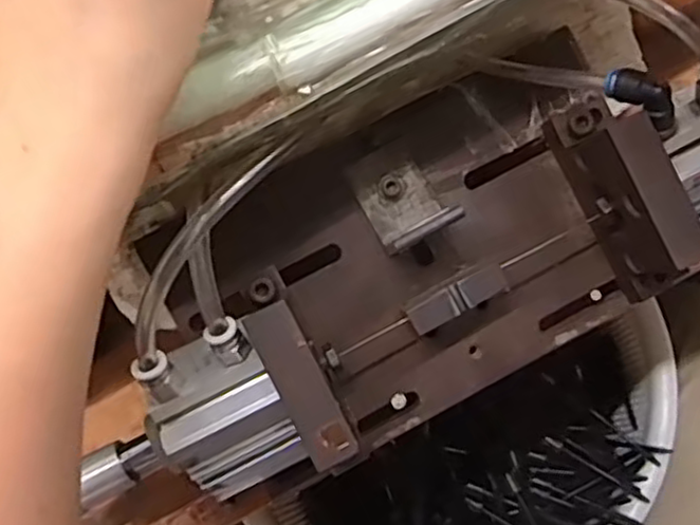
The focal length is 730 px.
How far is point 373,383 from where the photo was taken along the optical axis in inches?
14.52

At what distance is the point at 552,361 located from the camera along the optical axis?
22.58 inches

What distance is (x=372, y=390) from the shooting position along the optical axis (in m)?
0.37

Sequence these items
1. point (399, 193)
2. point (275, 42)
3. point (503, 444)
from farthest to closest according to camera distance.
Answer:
point (503, 444)
point (399, 193)
point (275, 42)

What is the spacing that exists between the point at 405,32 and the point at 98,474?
0.23 metres

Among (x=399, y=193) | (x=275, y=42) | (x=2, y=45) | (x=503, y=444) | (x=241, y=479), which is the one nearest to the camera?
(x=2, y=45)

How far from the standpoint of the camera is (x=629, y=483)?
533 millimetres

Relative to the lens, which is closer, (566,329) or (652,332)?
(566,329)

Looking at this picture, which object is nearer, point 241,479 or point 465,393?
point 241,479

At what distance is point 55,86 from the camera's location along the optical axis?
214mm

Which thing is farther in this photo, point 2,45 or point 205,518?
point 205,518

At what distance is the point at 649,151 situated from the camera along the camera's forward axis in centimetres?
30.8

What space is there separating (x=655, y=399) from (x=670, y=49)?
0.28 m

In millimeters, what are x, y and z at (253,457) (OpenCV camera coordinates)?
(-42, 86, 327)

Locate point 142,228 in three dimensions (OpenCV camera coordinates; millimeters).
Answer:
(-104, -17, 383)

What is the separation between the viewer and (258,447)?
32.5 cm

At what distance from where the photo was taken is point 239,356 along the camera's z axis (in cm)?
30.9

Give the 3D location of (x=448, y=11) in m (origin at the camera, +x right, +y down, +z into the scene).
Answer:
(0.040, -0.101, 0.294)

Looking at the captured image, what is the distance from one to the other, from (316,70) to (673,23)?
0.16 metres

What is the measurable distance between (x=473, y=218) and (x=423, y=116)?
5.8cm

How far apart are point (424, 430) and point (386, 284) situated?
0.688ft

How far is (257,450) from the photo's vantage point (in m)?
0.33

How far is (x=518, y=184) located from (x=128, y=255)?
0.20 meters
